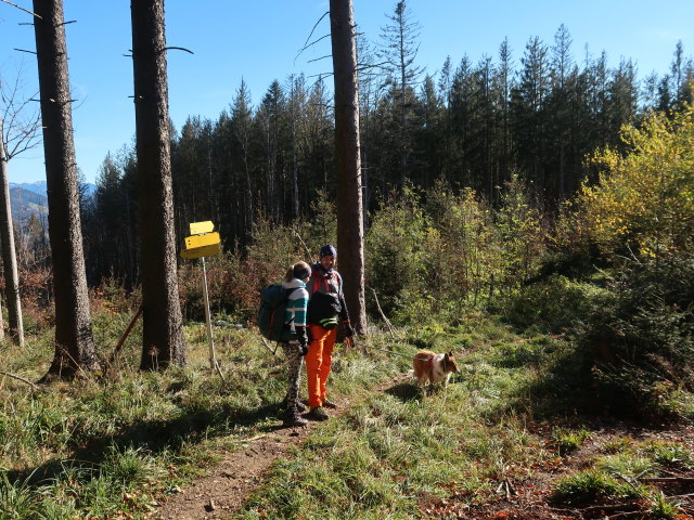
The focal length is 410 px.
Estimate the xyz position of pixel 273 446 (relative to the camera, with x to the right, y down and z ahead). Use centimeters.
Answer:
(-79, 201, 445)

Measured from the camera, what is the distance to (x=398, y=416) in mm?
5215

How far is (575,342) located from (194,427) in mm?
5961

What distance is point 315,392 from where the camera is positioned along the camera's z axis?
17.0 ft

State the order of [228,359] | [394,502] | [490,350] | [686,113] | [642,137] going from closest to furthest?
1. [394,502]
2. [228,359]
3. [490,350]
4. [686,113]
5. [642,137]

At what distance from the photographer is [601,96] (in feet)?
123

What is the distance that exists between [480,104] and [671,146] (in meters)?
29.7

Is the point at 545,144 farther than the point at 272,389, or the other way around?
the point at 545,144

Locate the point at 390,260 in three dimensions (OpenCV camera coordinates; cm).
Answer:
(131, 2, 1237)

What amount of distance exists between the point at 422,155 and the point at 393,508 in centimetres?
3730

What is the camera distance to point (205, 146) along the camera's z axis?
1825 inches

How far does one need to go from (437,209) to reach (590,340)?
9.66 m

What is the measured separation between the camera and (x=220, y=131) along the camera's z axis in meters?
46.4

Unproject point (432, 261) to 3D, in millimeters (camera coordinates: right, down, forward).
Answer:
(2542, 49, 12383)

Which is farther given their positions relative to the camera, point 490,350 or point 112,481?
point 490,350

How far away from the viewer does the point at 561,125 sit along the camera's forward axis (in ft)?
117

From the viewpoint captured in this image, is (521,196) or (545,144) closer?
(521,196)

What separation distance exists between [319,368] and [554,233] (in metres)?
19.1

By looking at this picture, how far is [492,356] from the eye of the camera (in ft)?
28.0

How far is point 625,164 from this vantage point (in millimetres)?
15914

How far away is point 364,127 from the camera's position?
1361 inches

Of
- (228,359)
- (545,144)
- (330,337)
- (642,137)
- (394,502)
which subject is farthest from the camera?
(545,144)

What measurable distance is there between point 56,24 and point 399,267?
9269 millimetres
